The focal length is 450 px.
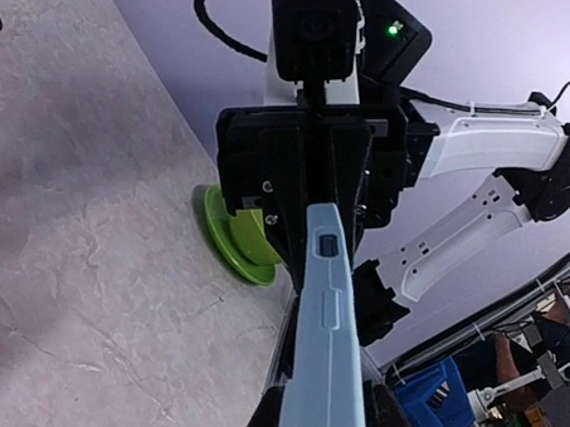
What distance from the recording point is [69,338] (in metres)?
0.26

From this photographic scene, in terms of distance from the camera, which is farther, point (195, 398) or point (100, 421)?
point (195, 398)

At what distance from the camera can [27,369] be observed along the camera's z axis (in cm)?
22.0

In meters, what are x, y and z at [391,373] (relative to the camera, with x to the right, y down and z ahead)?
(0.202, 0.314, 0.811)

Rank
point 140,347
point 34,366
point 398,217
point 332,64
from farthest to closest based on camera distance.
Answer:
point 398,217, point 140,347, point 34,366, point 332,64

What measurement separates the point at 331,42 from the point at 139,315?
0.27 m

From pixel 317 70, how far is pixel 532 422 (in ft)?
13.94

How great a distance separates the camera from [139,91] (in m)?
0.57

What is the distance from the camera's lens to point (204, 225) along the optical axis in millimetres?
546

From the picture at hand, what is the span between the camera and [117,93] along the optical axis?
513 millimetres

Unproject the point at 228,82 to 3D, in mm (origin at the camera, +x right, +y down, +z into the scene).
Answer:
(-99, -223, 736)

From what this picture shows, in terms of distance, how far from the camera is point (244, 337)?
47.4cm

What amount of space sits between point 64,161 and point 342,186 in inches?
10.83

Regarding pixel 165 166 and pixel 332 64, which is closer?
pixel 332 64

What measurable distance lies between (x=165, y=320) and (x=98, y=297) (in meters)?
0.07

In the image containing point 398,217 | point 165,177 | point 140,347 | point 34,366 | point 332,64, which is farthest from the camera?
point 398,217

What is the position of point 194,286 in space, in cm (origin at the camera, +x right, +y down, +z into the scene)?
(-9.2, 7.5, 44.4)

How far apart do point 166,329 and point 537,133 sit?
41.1 centimetres

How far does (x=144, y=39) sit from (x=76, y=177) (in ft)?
1.55

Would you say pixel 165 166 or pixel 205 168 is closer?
pixel 165 166

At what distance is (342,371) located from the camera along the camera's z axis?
0.08 meters

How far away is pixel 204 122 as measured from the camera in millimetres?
761

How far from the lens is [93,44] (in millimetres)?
512
